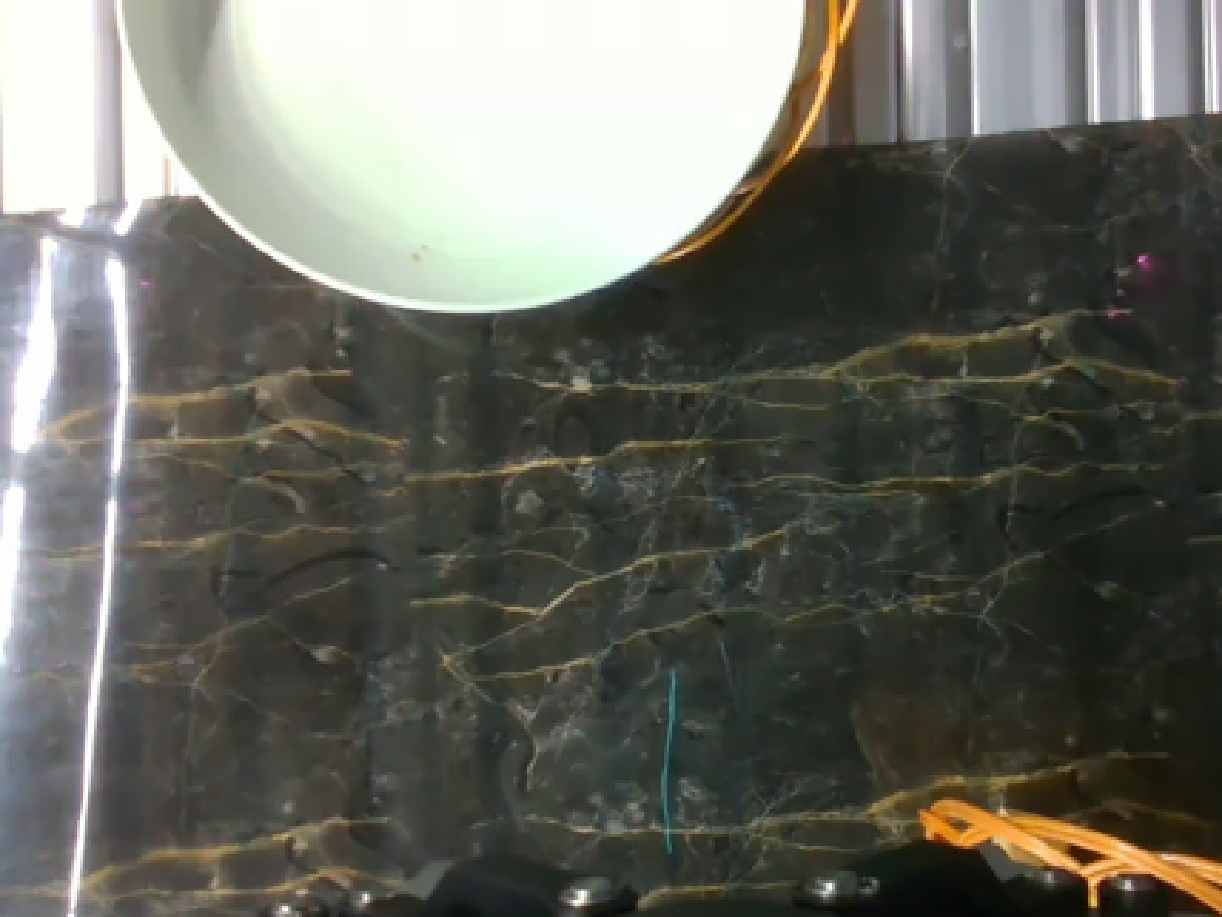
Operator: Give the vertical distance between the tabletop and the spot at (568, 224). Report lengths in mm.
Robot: 24 mm
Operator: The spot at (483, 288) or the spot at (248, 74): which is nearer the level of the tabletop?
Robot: the spot at (248, 74)
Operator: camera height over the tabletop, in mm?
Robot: 424 mm
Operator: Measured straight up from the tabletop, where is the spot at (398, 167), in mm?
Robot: 17 mm
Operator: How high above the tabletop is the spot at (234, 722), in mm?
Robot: 0 mm
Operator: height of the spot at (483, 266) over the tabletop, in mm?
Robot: 39 mm
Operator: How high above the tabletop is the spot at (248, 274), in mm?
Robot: 0 mm
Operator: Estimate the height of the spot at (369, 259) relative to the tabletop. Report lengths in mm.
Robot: 46 mm
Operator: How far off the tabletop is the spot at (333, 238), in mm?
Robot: 42 mm
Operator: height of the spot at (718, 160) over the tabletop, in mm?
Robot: 36 mm
